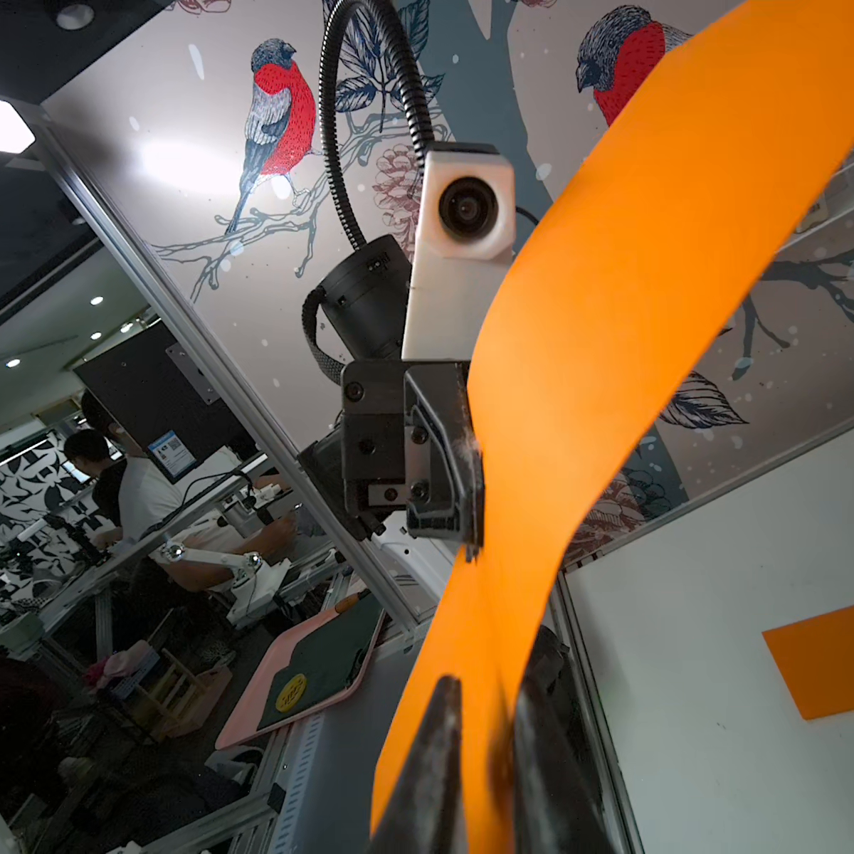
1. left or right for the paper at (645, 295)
The paper at (645, 295)? right.
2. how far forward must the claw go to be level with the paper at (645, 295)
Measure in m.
0.006 m.
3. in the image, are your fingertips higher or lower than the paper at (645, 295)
In the image, the fingertips appear lower than the paper at (645, 295).
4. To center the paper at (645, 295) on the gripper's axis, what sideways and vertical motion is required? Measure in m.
It's 0.023 m to the right and 0.072 m up.
